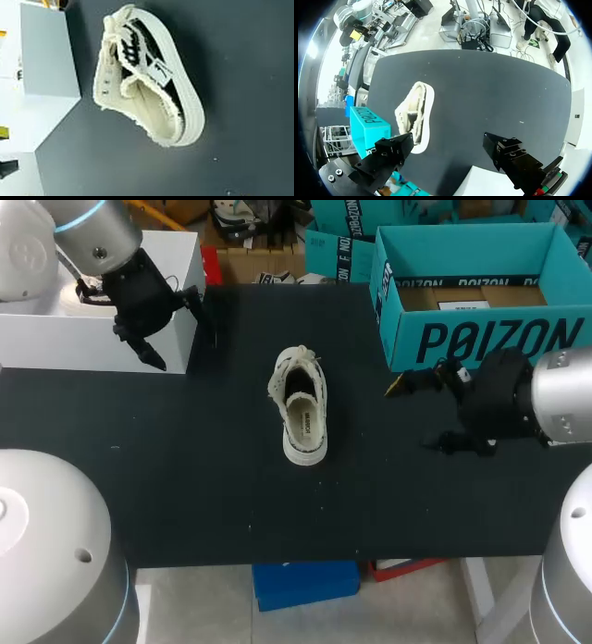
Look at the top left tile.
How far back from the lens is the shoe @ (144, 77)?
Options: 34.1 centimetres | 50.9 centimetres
34.1 centimetres
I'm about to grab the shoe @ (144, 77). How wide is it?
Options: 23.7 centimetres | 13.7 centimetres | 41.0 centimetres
13.7 centimetres
